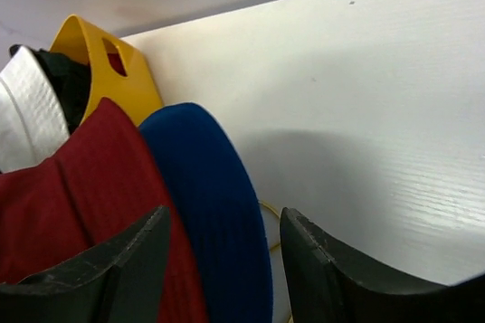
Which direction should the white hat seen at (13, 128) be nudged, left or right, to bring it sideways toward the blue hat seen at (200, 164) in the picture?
Right
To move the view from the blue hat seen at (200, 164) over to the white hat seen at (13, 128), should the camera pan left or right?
Left
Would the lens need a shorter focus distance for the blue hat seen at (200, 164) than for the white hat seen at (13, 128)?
Yes
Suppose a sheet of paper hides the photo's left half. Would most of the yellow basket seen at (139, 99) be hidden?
Yes
